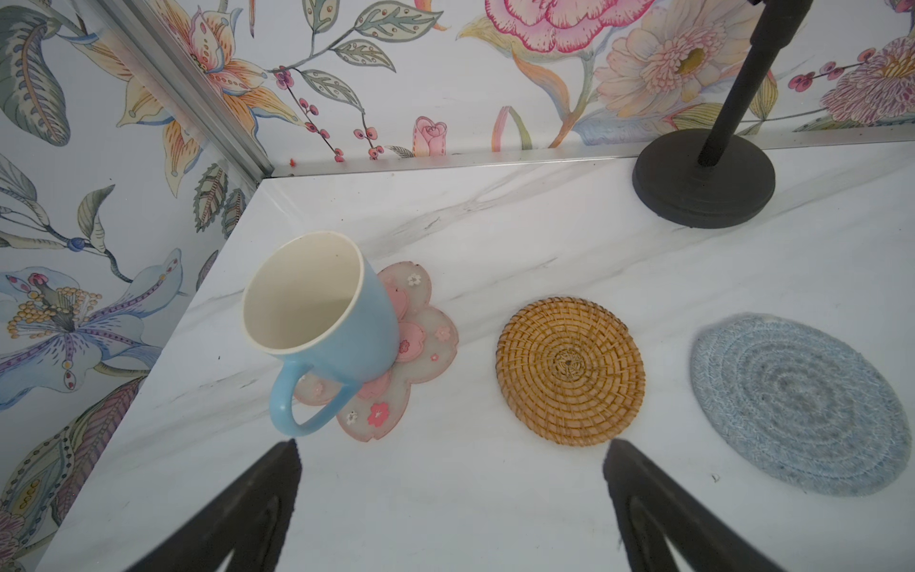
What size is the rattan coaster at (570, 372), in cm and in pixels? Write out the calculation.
Real size ≈ 10.6 cm
Opposite edges: (496, 371), (644, 371)
Apparent size = 644 − 496 = 148 px
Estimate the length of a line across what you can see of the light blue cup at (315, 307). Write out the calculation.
Real size ≈ 11.7 cm
Opposite edges: (295, 239), (345, 405)
Apparent size = √((345 − 295)² + (405 − 239)²) = 173 px
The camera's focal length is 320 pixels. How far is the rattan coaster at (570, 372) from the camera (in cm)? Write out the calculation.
Distance from the camera = focal length × real size / apparent size = 320 × 10.6 / 148 = 22.9 cm
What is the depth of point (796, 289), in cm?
24.6
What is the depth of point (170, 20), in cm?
34.9
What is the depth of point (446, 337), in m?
0.281
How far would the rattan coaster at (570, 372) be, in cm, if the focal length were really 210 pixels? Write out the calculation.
Distance from the camera = focal length × real size / apparent size = 210 × 10.6 / 148 = 15.0 cm
